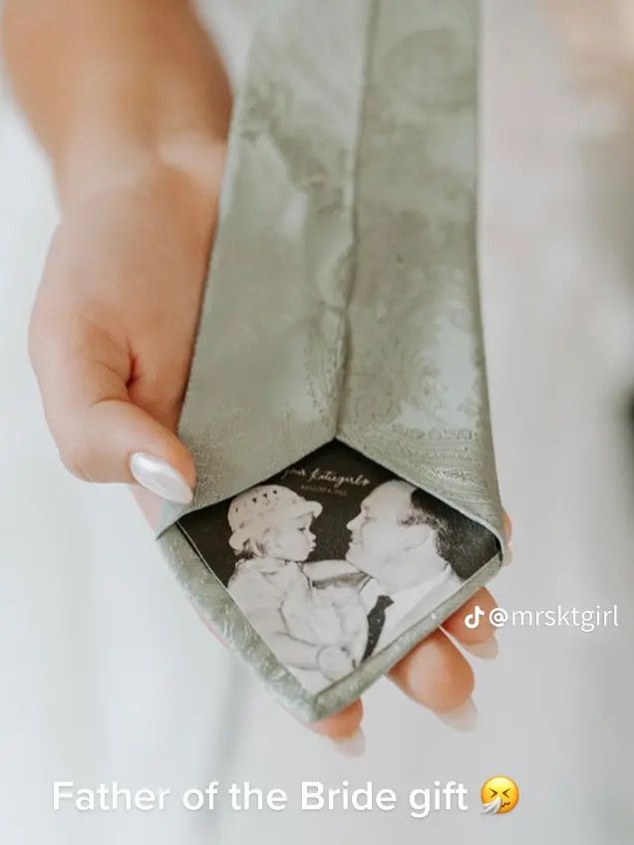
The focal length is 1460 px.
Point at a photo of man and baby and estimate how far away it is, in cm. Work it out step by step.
Position in the image: (337, 560)
Endpoints: (205, 563), (495, 554)
Size in pixels = sqrt((495 - 205)^2 + (563 - 554)^2) = 290 px
Physical size: about 7.2 cm
Distance from the camera = focal length * physical size / size in pixels = 1460 * 7.2 / 290 = 36.2 cm
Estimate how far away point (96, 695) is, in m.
0.396
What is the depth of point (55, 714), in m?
0.394
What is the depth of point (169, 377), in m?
0.389
